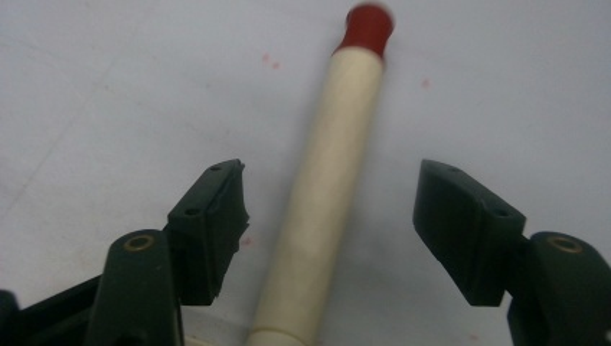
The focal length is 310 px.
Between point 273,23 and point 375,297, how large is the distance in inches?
5.00

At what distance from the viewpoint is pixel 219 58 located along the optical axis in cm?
13.9

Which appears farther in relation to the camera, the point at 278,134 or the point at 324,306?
the point at 278,134

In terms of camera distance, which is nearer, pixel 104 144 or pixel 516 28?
pixel 104 144

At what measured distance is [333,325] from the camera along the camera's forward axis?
0.11 metres

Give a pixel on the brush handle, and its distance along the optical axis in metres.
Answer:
(327, 195), 0.108 metres

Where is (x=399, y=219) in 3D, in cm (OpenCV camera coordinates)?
(3.7, 1.8, 12.1)

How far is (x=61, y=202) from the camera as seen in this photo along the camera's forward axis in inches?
4.44

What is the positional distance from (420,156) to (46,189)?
144 mm

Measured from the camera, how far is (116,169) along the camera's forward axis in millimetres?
118

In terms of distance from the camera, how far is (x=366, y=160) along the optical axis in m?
0.13

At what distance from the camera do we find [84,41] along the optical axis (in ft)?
0.45

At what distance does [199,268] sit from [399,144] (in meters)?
0.10

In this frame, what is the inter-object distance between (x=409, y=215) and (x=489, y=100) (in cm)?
7.0

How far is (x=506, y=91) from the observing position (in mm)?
146

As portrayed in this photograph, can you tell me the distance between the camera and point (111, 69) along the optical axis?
132mm

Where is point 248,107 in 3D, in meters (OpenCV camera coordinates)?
(-0.024, -0.027, 0.132)

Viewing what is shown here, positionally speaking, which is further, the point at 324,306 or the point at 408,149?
the point at 408,149
